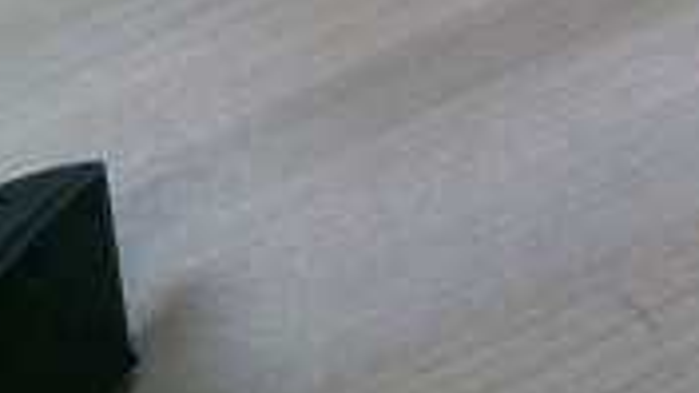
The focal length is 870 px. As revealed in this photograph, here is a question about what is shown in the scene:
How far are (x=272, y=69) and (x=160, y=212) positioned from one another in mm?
26

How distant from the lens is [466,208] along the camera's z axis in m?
0.12

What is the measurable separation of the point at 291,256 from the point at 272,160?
0.01 metres

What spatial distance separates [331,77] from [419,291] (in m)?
0.04

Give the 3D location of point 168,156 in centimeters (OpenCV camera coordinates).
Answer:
(-2.5, -0.6, 12.4)

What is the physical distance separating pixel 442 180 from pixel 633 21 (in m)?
0.04

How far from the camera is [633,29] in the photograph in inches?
4.91

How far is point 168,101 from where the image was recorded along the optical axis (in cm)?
12.8

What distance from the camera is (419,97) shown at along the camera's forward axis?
12.4cm

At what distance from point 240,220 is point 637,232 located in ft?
0.17

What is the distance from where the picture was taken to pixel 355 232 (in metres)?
0.12

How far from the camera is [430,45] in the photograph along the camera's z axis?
0.419 ft

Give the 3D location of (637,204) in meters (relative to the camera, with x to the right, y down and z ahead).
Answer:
(0.039, 0.001, 0.112)

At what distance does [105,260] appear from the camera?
91mm

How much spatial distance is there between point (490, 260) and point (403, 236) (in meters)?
0.01

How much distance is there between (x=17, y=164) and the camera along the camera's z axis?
126mm

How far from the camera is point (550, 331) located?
0.349 feet

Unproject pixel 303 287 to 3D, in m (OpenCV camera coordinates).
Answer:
(-0.006, 0.012, 0.113)

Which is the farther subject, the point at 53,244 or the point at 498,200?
the point at 498,200

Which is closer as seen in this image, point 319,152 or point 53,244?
point 53,244
